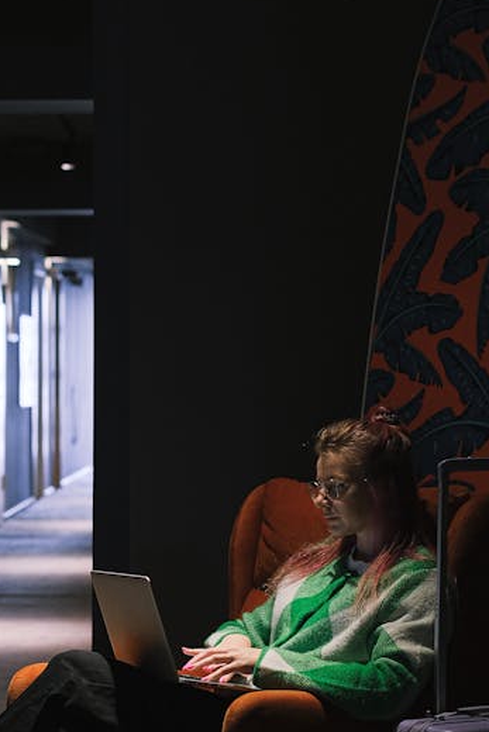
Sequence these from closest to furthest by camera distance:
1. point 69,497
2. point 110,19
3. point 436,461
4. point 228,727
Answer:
1. point 228,727
2. point 436,461
3. point 110,19
4. point 69,497

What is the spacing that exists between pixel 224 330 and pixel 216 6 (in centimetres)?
87

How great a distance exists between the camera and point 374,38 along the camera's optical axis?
5.24 meters

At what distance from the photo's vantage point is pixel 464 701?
4.27 metres

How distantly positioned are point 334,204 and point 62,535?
39.1 feet

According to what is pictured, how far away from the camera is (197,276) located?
5.25 meters

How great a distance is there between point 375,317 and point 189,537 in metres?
0.78

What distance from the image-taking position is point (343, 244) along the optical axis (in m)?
5.24

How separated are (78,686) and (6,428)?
1534cm

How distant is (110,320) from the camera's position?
5.87 meters

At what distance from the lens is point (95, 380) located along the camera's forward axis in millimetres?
5715

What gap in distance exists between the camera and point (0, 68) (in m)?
8.74

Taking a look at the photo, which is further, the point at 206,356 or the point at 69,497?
the point at 69,497

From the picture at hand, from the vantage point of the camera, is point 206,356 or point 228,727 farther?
point 206,356

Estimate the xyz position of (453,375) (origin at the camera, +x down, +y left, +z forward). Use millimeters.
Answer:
(23, -510, 4780)

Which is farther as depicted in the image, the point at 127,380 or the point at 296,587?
the point at 127,380

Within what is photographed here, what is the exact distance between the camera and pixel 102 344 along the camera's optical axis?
5885 millimetres

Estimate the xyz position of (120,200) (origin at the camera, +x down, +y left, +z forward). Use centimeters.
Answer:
(-50, 37, 584)

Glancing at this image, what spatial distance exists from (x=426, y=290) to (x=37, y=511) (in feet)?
51.4

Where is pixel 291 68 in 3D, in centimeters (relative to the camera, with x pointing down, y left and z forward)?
(-80, -12, 524)

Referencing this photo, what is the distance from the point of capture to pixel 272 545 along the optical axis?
15.5 ft

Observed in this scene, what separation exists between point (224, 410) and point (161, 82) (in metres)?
0.90

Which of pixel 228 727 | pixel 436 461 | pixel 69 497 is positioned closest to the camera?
pixel 228 727
